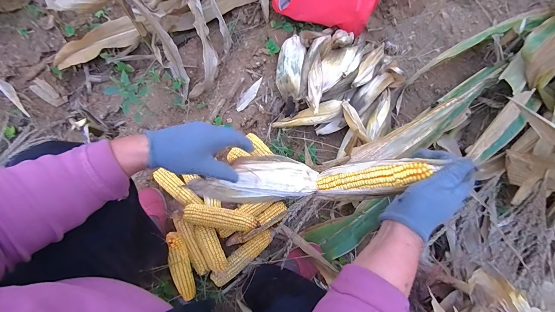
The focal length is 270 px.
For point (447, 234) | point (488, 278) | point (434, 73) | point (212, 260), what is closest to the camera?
point (488, 278)

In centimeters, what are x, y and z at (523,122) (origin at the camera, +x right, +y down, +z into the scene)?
(58.8, -8.0, 63.4)

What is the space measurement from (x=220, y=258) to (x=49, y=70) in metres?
0.972

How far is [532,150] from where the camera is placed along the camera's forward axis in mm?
634

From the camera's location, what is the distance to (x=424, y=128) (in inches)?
25.35

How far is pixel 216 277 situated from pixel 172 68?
63.0 centimetres

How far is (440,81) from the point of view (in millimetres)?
879

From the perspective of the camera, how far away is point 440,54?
871 millimetres

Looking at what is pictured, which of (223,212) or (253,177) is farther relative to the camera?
(223,212)

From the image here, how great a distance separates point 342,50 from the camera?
0.769m

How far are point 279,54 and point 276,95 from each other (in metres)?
0.129

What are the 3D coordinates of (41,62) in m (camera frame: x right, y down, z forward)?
(-0.861, -0.342, 0.968)

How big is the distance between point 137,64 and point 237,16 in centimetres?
44.6

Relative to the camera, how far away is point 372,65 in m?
0.778

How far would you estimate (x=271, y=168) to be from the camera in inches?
19.30

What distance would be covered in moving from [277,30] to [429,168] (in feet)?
2.289

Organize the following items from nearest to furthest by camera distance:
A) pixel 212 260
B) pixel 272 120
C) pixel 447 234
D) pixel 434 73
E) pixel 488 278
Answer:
1. pixel 488 278
2. pixel 447 234
3. pixel 212 260
4. pixel 272 120
5. pixel 434 73

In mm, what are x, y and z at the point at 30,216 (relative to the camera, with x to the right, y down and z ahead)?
(-290, 71, 312)

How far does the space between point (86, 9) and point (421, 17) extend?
3.665 ft

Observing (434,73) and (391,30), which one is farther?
(391,30)

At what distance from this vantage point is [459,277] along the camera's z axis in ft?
1.869

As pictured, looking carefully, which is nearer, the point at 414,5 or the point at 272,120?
the point at 272,120

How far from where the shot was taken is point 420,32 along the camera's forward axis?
3.276ft
